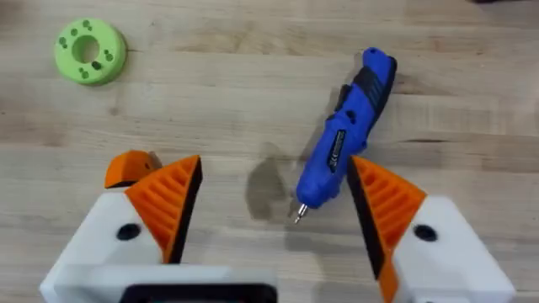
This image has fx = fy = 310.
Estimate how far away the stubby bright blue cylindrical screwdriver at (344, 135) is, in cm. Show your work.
Real size ≈ 20.2 cm
Edge pixels: (310, 208), (383, 53)
Size in the image = √((383 - 310)² + (208 - 53)²) = 171 px
Depth = focal length × real size / size in the image = 310 × 20.2 / 171 = 36.6 cm
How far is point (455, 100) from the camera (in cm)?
39.1
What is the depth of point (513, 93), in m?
0.388
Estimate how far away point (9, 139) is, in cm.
41.8
